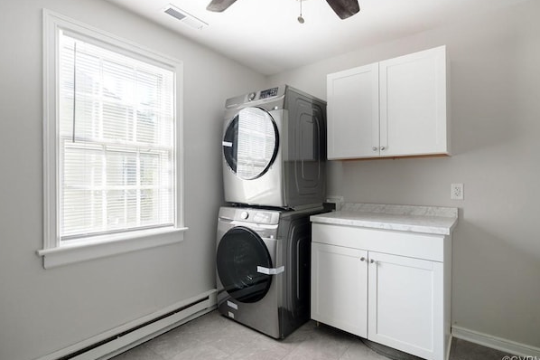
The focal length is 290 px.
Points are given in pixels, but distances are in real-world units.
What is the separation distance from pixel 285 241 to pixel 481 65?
6.38 feet

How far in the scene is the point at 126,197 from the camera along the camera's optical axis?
2.09 m

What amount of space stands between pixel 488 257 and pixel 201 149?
94.7 inches

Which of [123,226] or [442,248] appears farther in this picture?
[123,226]

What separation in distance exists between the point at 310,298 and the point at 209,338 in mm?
847

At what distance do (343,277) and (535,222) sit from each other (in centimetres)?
132

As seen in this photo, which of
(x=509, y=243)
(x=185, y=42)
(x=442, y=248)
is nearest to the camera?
(x=442, y=248)

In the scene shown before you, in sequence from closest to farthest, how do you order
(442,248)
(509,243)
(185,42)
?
(442,248) < (509,243) < (185,42)

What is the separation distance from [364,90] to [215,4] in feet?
4.21

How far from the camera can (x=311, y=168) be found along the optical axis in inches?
98.0

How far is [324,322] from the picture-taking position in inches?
85.5

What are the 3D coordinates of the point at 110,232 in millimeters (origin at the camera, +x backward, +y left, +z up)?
(-2005, 1116, -363)

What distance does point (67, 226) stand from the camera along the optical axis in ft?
5.88

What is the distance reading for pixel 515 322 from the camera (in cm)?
197

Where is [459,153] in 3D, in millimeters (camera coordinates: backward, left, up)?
(-2180, -1439, 203)

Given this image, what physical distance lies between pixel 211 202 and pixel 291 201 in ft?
2.75

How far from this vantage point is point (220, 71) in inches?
110

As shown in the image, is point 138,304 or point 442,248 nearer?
point 442,248

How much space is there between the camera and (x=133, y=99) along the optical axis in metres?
2.13

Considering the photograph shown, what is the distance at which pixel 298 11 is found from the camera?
207cm

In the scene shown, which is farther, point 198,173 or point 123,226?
point 198,173

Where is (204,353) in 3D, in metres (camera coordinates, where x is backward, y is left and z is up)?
(-1.97, 0.45, -1.19)

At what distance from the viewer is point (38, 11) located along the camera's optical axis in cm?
165
